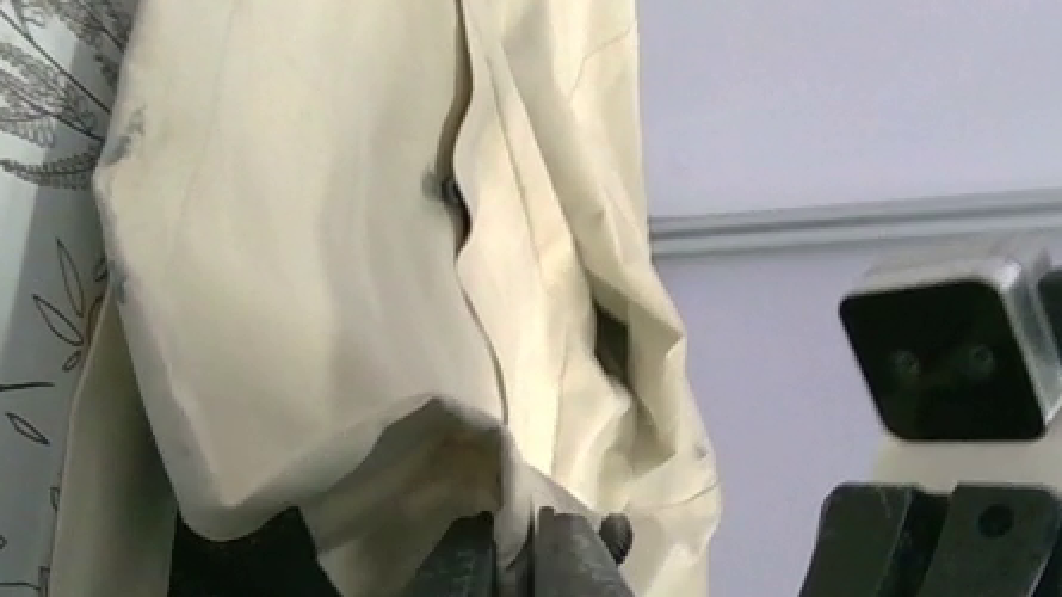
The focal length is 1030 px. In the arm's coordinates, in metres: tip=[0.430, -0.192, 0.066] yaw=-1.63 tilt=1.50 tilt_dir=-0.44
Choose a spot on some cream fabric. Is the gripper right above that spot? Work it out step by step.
Cream fabric: pixel (383, 48)
Going straight down, the gripper lands at: (362, 542)
Gap right in the image: about 0.050 m
Gap up in the image: about 0.127 m
Image right, in the arm's axes = (cos(yaw), sin(yaw)) = (cos(-1.63), sin(-1.63)) = (-0.059, -0.998)
Image up, in the arm's axes = (-sin(yaw), cos(yaw)) = (0.998, -0.059)
Move = gap right * image right + gap up * image up = 0.050 * (-0.059, -0.998) + 0.127 * (0.998, -0.059) = (0.124, -0.057) m
Target = tip + move = (0.430, -0.192) + (0.124, -0.057) = (0.554, -0.249) m
Length of the move = sqrt(0.124^2 + (-0.057)^2) = 0.136 m
Lined up (within 0.02 m)? 0.136 >= 0.02, so no
